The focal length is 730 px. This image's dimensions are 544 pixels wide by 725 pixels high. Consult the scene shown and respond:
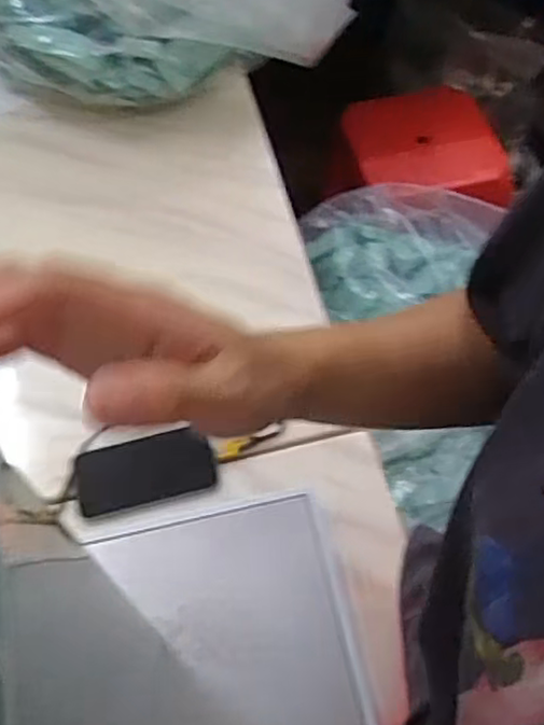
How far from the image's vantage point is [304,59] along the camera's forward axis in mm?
1061

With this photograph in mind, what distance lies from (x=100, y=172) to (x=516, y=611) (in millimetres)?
825

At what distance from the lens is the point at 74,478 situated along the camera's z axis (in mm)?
745

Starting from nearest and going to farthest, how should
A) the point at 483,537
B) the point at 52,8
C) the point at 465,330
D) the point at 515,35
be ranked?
1. the point at 483,537
2. the point at 465,330
3. the point at 52,8
4. the point at 515,35

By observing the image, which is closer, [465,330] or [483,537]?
[483,537]

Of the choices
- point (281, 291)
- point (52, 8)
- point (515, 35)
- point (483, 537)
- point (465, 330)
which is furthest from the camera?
point (515, 35)

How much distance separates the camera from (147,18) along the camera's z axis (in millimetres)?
906

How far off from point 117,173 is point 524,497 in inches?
31.38

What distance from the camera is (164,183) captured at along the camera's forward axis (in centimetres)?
96.3

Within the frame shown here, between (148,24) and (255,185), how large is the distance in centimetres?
24.0

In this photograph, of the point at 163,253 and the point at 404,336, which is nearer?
the point at 404,336

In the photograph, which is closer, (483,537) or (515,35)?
(483,537)

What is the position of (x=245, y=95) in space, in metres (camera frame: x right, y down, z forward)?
(-0.038, -0.384, 1.034)

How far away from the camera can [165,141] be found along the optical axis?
0.994 m

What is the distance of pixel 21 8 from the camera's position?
0.954 metres

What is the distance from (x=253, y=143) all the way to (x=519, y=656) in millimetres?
806

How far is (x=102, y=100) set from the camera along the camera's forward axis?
0.978m

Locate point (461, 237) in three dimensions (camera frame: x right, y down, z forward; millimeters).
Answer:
(273, -182, 1046)

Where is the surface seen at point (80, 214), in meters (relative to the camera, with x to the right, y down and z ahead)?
(-0.247, -0.193, 0.941)

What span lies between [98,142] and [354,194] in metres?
0.360

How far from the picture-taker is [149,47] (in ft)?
3.063

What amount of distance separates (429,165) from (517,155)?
50.1 cm

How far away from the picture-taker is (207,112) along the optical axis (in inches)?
39.81
